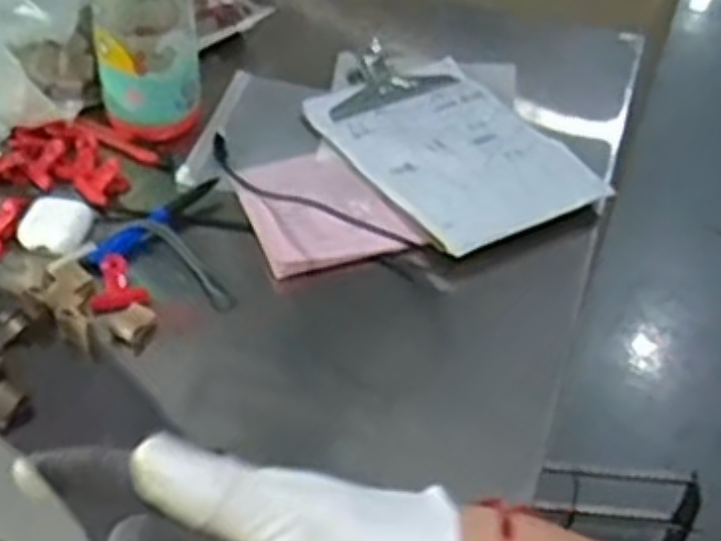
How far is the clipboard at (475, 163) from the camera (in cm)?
84.1
